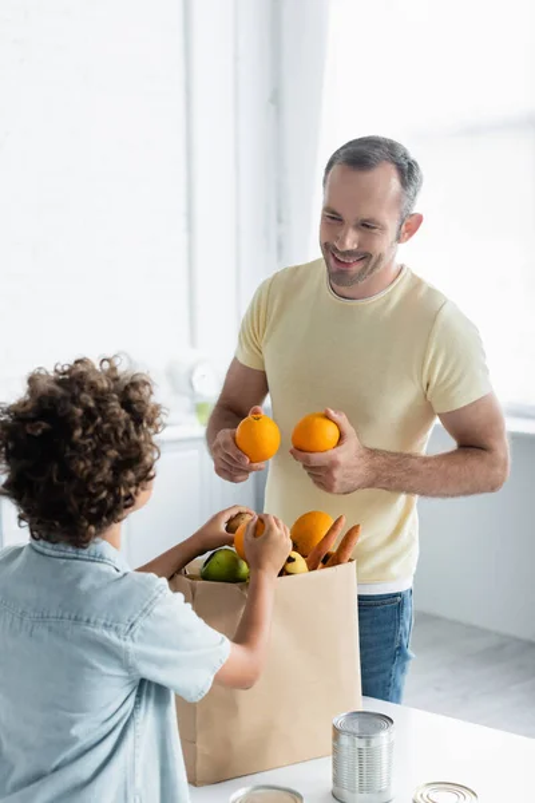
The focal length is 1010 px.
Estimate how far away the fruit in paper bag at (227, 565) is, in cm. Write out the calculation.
Edges: (200, 571), (249, 571)
Actual span ≈ 6.0 cm
Apparent span = 249 - 200 = 49 px
Depth = focal length * actual span / apparent span = 1010 * 6.0 / 49 = 123.7 cm
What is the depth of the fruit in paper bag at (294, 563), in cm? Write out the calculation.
Edges: (283, 569), (308, 569)
Actual span ≈ 3.2 cm
Apparent span = 308 - 283 = 25 px
Depth = focal length * actual span / apparent span = 1010 * 3.2 / 25 = 129.3 cm
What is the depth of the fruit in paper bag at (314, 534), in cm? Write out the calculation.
Edges: (325, 512), (294, 550)
Actual span ≈ 6.5 cm
Apparent span = sqrt((325 - 294)^2 + (550 - 512)^2) = 49 px
Depth = focal length * actual span / apparent span = 1010 * 6.5 / 49 = 134.0 cm
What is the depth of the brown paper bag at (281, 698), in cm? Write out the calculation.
Edges: (196, 563), (196, 786)
Actual span ≈ 27.3 cm
Apparent span = 786 - 563 = 223 px
Depth = focal length * actual span / apparent span = 1010 * 27.3 / 223 = 123.6 cm
